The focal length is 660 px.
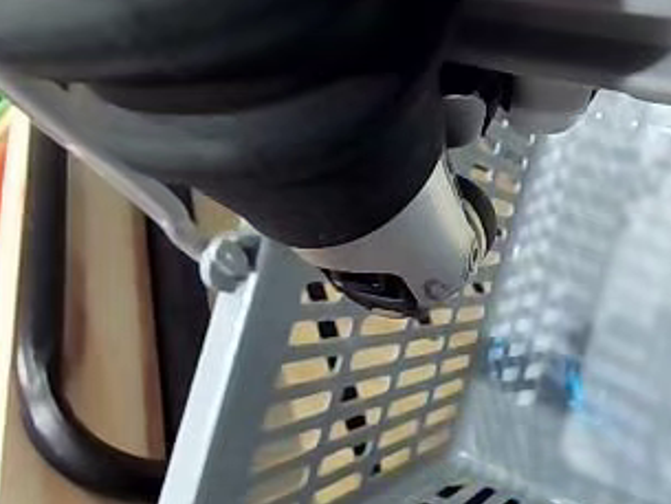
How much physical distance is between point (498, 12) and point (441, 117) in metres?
0.016

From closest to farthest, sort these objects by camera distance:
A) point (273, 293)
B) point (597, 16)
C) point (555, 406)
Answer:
point (597, 16) → point (273, 293) → point (555, 406)

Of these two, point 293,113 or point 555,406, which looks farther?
point 555,406

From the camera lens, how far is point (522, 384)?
1.145ft

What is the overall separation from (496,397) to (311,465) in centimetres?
12.3

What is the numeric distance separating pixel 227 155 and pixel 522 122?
0.224 ft

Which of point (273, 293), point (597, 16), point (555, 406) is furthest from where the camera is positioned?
point (555, 406)

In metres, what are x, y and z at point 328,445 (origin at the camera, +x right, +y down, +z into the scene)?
(-0.002, 0.079, 0.282)

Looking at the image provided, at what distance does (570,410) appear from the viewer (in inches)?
13.25

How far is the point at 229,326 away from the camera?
227 millimetres

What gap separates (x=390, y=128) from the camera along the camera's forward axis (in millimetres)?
66

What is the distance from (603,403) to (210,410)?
20.3 cm

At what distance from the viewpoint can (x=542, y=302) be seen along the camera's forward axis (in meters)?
0.347

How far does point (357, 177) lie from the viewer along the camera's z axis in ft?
0.234

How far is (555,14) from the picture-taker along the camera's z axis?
6.0 centimetres

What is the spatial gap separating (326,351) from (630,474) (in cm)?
17.5

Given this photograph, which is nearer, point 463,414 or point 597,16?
point 597,16

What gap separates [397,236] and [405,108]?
2.7 centimetres

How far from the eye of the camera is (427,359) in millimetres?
326

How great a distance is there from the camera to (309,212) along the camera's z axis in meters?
0.076

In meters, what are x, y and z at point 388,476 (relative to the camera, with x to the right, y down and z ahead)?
(0.027, 0.109, 0.333)

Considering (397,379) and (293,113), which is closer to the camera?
(293,113)

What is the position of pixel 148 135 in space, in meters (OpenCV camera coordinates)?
(-0.018, -0.011, 0.067)
